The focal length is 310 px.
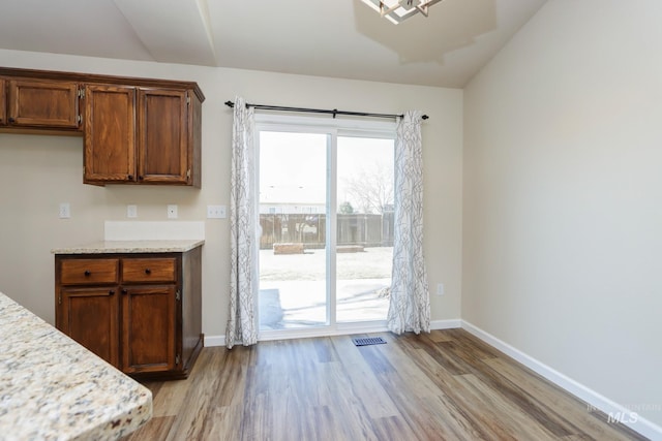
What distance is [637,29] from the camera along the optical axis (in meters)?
1.80

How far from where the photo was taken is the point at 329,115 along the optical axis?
306 cm

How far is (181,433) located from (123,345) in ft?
2.68

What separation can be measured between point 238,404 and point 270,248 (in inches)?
55.3

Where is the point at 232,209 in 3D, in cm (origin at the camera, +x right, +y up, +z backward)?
(-90, 10, -280)

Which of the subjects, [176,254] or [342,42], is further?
[342,42]

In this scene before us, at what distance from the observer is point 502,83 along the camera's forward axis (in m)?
2.82

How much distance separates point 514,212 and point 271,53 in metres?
2.56

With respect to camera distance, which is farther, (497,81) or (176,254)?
(497,81)

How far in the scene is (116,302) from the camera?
2182 mm

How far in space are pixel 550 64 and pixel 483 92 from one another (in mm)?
737

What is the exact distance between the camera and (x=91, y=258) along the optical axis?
7.03 ft

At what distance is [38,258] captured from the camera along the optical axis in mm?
2635

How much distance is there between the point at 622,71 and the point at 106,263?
3.58 meters

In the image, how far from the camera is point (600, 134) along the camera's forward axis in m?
2.01

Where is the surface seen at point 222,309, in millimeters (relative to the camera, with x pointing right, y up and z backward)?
(-1026, -844, -2922)

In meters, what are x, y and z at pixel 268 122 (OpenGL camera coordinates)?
(-0.61, 0.95, -2.98)

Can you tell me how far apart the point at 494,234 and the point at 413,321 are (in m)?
1.20

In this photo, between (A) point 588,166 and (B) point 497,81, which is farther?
(B) point 497,81

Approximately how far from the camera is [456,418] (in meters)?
1.91

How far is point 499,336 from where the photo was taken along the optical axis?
2.86 m
